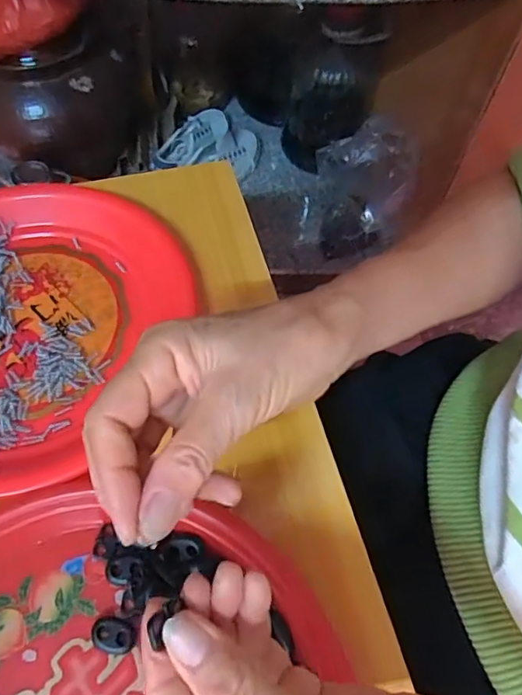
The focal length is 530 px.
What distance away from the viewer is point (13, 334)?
348mm

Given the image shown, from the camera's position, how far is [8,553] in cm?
29.1

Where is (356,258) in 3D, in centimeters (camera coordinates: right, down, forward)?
(16.7, -16.9, 97.1)

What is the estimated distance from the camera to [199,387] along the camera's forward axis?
22.3 cm

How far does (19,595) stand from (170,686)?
0.128 meters

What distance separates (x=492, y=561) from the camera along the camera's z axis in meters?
0.322

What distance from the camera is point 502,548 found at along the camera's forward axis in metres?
0.317

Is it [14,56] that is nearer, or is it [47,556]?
[47,556]

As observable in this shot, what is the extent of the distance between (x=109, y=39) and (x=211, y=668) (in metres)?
0.896

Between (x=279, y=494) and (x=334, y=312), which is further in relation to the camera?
(x=279, y=494)

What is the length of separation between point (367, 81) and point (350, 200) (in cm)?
20.9

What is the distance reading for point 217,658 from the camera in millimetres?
195

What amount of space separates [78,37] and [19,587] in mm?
776

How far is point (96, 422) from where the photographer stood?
20.7cm

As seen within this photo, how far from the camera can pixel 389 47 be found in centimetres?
85.0

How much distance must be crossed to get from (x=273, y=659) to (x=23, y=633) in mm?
135

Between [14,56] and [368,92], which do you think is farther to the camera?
[368,92]

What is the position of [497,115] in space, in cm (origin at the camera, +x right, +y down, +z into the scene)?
(27.3, -27.7, 62.7)

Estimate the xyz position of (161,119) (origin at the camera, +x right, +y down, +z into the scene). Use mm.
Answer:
(-216, -492, 1072)

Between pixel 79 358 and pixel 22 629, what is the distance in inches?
5.94

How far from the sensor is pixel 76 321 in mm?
357

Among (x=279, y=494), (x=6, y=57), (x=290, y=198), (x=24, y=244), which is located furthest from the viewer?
(x=290, y=198)

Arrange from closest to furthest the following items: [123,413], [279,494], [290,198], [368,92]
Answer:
[123,413] < [279,494] < [368,92] < [290,198]
